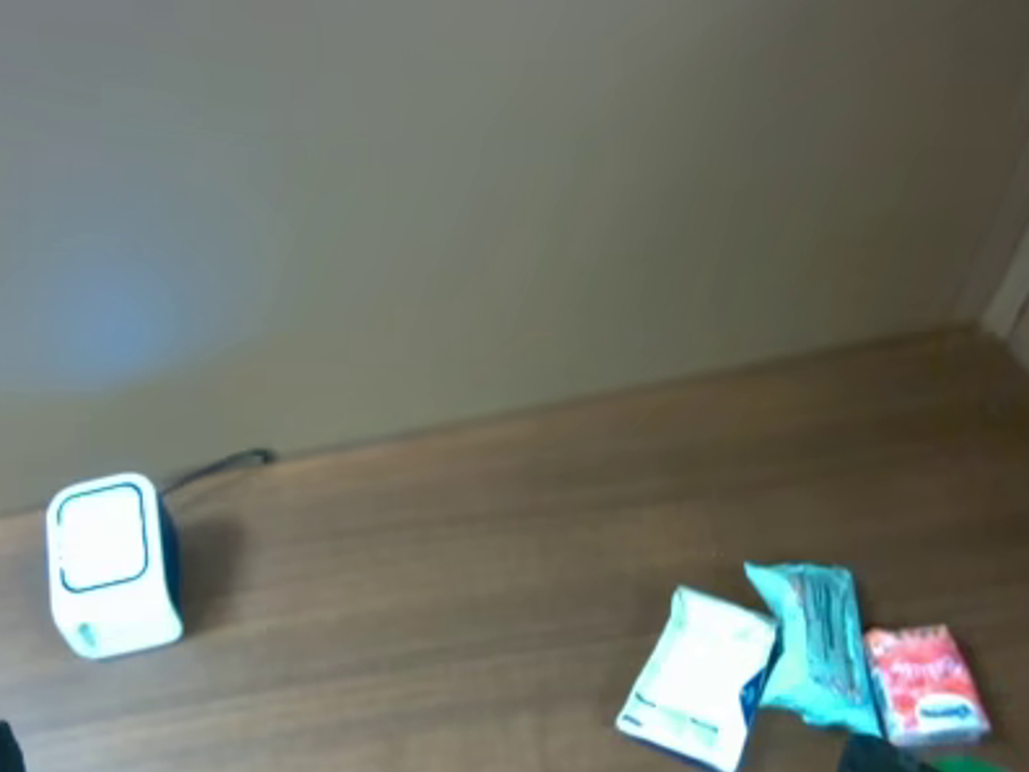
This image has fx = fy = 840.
Query: Based on the photo, is the red packet located at 921,680 too wide to grip with fingers that open to 4 centimeters? True or false?
Result: true
Query: Hey, how would you shift the teal packet located at 815,643 so it ends up where the red packet located at 921,680 is? Use the camera's left/right, up/down and forward/back. Answer in cm.
Result: right 6.1, down 2.0, back 1.8
